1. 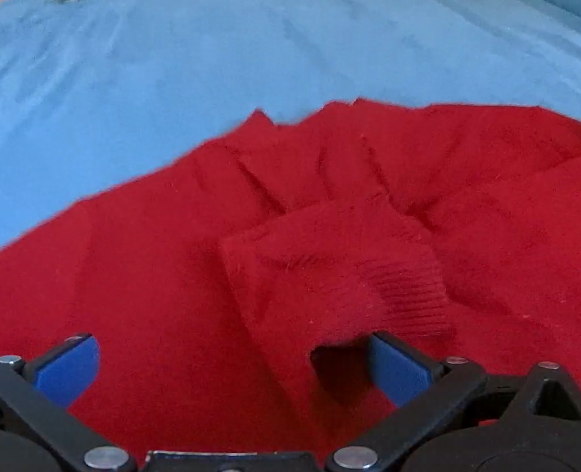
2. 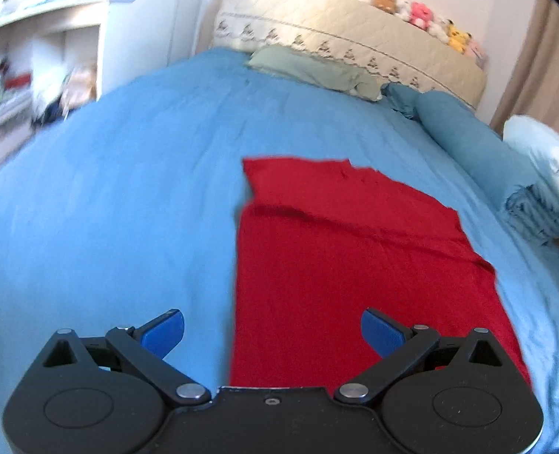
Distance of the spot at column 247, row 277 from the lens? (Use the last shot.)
About 0.272 m.
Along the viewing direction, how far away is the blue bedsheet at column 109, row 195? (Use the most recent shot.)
About 0.302 m.
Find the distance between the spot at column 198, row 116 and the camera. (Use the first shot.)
0.286 m, roughly.
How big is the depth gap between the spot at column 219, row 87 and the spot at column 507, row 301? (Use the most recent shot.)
Just about 0.395 m.
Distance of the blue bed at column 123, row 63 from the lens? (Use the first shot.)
I'd say 0.390 m.
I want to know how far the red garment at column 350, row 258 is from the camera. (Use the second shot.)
Looks like 0.333 m.
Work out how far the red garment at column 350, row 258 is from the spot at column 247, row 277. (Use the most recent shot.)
The distance is about 0.136 m.
